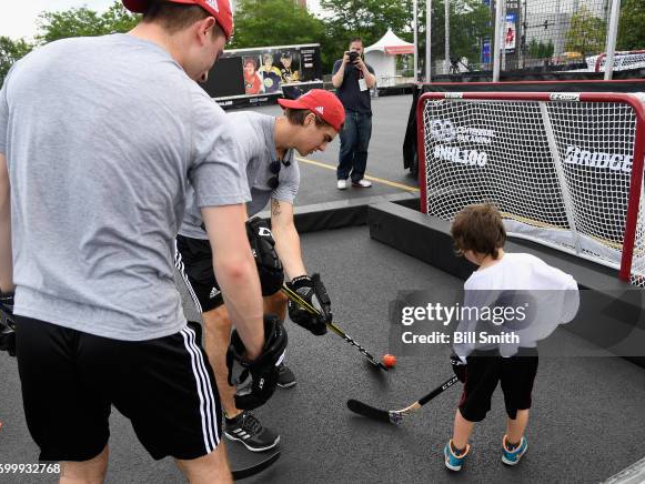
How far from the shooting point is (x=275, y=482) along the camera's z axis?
7.44 ft

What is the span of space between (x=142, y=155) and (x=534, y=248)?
3911 mm

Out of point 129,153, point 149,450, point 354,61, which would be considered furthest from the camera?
point 354,61

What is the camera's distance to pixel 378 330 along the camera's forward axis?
3.49 m

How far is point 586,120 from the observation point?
12.6ft

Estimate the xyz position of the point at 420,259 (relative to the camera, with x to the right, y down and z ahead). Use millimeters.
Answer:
(904, 160, 4647)

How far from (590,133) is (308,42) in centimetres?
4414

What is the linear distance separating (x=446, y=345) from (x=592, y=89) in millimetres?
2956

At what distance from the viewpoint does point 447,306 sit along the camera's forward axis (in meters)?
3.76

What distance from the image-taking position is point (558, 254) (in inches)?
162

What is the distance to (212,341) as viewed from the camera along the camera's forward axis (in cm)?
248

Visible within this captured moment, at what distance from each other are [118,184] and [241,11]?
49.2 meters

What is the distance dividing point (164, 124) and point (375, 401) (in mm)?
2109

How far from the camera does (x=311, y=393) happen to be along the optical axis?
9.48 feet

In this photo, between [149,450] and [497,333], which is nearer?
[149,450]

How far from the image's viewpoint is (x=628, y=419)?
2.47 metres

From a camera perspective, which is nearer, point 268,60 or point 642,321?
point 642,321

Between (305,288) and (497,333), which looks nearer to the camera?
(497,333)

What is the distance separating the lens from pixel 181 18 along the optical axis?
1.21 metres

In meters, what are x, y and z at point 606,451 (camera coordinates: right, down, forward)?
(1.29, 0.95, 2.28)

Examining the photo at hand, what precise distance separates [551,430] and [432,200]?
2.85m

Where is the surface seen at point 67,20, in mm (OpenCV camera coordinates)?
(-22047, -19122, 43692)

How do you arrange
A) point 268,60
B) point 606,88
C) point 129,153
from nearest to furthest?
point 129,153, point 606,88, point 268,60
